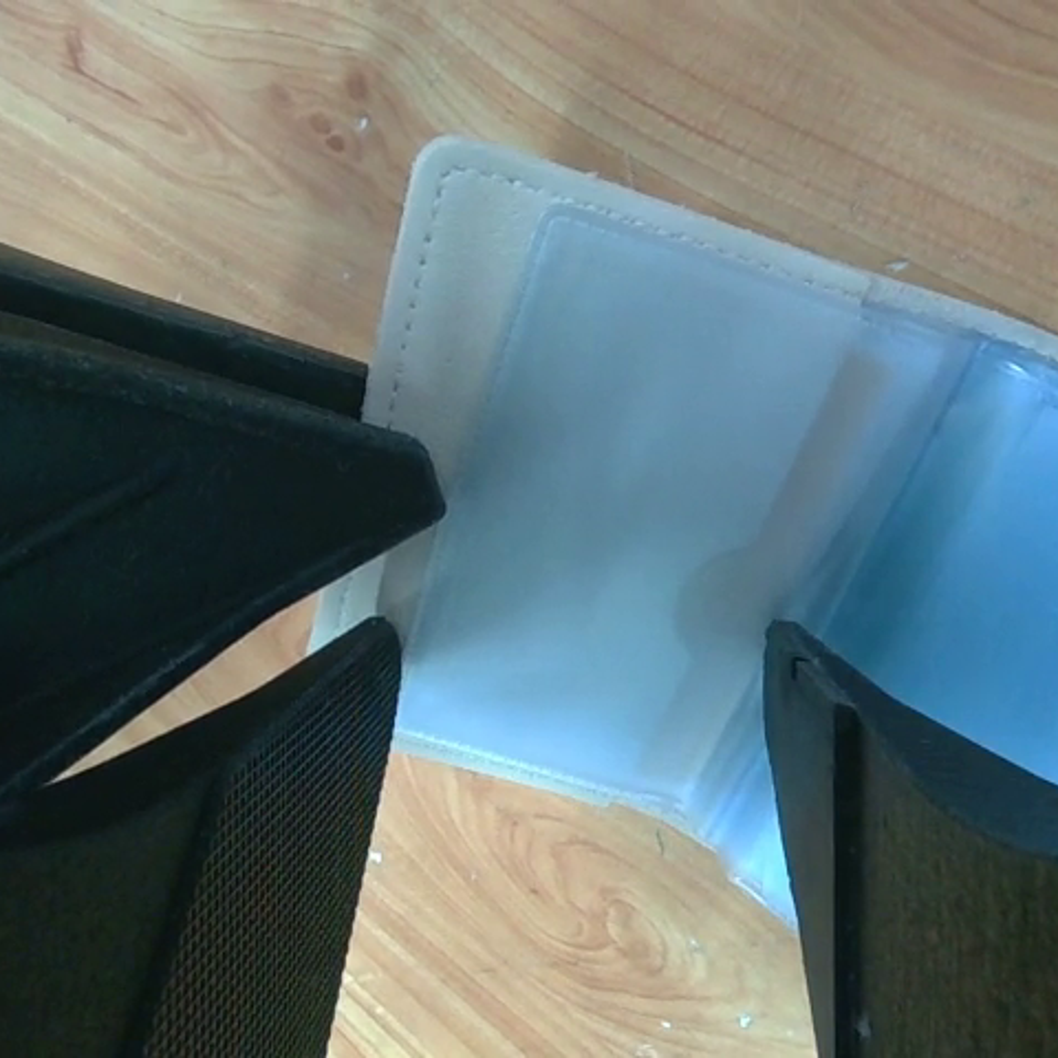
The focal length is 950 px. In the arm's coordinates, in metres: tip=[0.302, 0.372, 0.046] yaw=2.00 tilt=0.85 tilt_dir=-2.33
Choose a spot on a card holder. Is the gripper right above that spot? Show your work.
Card holder: at (455, 243)
Going straight down, the gripper lands at: (583, 646)
Error right in the picture ≈ -0.002 m
Error up in the picture ≈ 0.057 m
Picture right, in the arm's axes = (cos(yaw), sin(yaw)) = (cos(2.00), sin(2.00)) = (-0.416, 0.909)
Picture up, in the arm's axes = (-sin(yaw), cos(yaw)) = (-0.909, -0.416)
Move = error right * picture right + error up * picture up = -0.002 * (-0.416, 0.909) + 0.057 * (-0.909, -0.416) = (-0.051, -0.026) m
Goal = tip + move = (0.302, 0.372) + (-0.051, -0.026) = (0.251, 0.346) m
Length of the move = sqrt((-0.051)^2 + (-0.026)^2) = 0.057 m
Lined up (within 0.02 m)? 0.057 >= 0.02, so no
